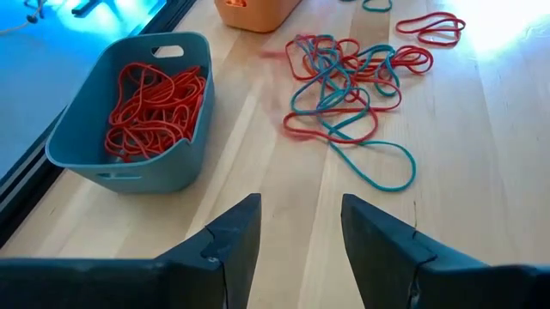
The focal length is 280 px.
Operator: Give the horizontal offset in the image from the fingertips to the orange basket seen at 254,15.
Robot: 1.5in left.
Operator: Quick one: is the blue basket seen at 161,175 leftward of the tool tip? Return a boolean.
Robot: True
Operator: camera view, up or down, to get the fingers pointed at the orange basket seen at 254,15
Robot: Up.
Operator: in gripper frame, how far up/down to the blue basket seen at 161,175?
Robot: 1.1in down.
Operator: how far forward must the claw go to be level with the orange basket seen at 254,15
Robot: 11.1in.
